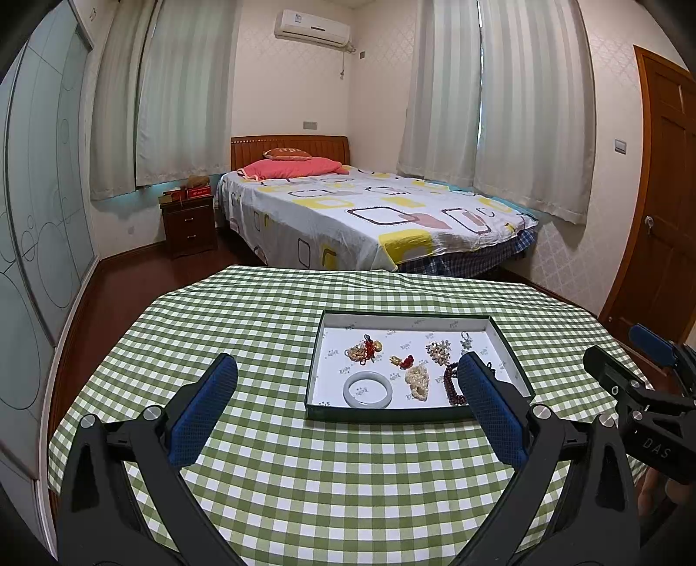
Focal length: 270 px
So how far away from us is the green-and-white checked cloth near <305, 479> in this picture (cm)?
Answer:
24 centimeters.
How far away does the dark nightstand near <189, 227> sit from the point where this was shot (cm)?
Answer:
187 centimeters.
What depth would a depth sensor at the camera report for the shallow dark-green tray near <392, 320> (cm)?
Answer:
48 centimeters.
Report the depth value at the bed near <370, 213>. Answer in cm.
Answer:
97 centimeters.
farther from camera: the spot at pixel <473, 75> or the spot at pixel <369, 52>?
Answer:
The spot at pixel <369, 52>.
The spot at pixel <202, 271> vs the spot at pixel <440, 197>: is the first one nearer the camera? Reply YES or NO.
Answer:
NO.
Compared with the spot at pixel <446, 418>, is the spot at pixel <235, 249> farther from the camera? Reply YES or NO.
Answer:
YES.
